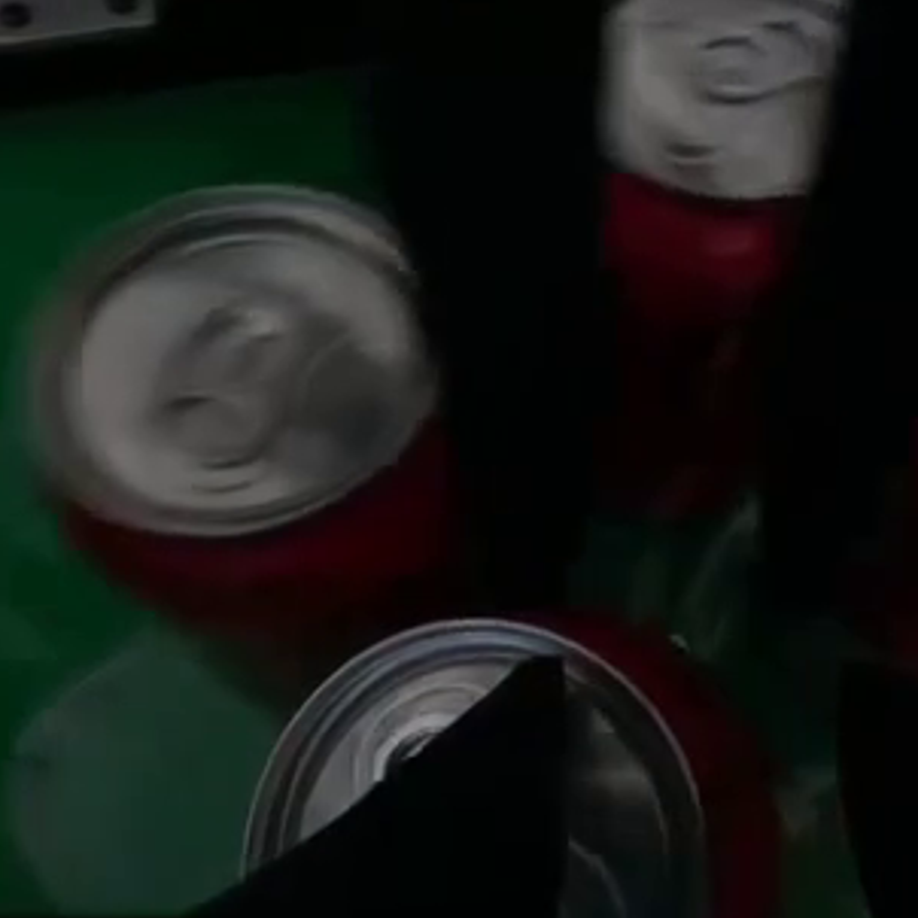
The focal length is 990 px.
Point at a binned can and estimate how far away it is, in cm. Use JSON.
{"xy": [238, 439], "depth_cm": 11.5}
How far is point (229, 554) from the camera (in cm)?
11.3
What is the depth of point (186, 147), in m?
0.28
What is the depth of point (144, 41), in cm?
28.8
